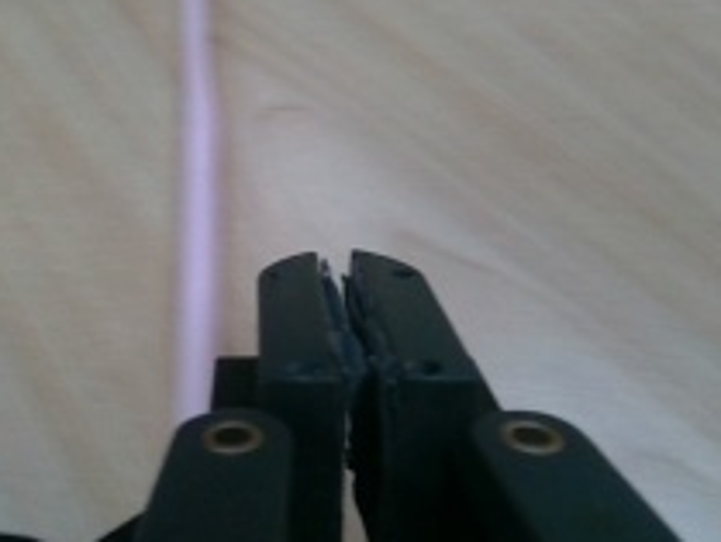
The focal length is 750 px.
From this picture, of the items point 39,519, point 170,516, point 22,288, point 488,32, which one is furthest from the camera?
point 488,32

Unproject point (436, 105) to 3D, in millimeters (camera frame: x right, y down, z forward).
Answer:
(16, -37, 169)

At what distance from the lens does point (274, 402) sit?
0.251ft

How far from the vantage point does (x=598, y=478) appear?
0.068m

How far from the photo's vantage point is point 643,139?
6.41 inches

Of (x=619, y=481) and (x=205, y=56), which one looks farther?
(x=205, y=56)

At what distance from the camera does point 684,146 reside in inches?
6.36

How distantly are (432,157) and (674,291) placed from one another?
0.054m

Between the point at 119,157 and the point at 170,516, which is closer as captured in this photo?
the point at 170,516

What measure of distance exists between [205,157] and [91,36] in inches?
1.99

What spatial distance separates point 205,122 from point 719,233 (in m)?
0.109

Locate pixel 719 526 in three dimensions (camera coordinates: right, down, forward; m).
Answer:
(0.058, 0.042, 0.130)

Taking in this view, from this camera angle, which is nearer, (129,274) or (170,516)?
(170,516)

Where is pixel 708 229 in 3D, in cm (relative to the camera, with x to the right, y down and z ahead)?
(6.7, -0.8, 15.3)

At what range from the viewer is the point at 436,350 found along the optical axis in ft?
0.274

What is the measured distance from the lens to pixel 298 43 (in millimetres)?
179

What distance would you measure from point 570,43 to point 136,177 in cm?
10.2

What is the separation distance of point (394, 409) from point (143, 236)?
97 millimetres

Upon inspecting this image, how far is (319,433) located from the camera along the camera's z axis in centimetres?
7.7

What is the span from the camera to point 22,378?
0.145 meters

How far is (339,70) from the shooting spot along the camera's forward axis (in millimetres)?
174

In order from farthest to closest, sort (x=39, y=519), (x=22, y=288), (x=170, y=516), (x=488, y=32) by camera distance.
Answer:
(x=488, y=32) > (x=22, y=288) > (x=39, y=519) > (x=170, y=516)

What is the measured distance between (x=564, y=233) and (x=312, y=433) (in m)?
0.093
